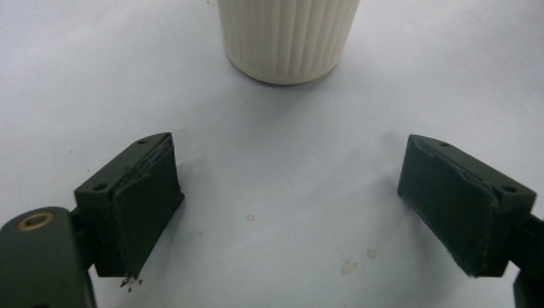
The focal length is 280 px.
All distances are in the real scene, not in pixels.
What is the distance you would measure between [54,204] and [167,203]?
0.160 ft

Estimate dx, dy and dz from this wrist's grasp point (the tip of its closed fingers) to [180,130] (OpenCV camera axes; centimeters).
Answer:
(-4.8, -1.6, 0.1)

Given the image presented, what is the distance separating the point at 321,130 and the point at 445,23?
97mm

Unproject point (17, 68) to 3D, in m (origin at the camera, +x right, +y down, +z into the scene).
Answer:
(-0.114, -0.038, 0.124)

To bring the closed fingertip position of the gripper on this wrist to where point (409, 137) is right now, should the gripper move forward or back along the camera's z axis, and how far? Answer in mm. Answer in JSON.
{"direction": "back", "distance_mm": 23}

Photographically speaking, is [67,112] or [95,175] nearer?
[95,175]

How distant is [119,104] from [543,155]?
177mm

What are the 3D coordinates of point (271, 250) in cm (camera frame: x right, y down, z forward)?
(0.0, 3.3, 9.4)

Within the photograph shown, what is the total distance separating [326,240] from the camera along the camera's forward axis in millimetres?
96

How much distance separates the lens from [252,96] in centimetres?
12.1

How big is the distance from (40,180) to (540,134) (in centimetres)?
20.2

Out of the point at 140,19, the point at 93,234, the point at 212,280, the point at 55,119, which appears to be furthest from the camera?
the point at 140,19

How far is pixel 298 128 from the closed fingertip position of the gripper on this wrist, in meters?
0.017

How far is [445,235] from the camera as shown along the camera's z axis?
2.97 inches

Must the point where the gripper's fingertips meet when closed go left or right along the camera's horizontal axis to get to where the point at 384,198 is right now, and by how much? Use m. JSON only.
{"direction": "right", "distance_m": 0.032}

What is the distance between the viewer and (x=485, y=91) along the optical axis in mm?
127

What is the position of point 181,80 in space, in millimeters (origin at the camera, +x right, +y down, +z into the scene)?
(-40, -33, 124)

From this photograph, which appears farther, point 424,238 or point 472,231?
point 424,238

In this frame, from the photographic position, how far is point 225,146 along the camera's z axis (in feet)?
0.363

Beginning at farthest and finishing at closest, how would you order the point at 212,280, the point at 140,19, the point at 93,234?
the point at 140,19
the point at 212,280
the point at 93,234

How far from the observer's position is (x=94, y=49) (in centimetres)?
13.0

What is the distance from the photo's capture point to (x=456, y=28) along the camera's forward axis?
5.65 inches

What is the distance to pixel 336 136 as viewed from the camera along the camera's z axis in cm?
11.4

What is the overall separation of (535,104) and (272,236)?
13.2 centimetres

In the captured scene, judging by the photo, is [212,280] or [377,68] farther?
[377,68]

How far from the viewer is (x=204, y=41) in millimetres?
134

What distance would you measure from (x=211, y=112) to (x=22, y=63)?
9.1 centimetres
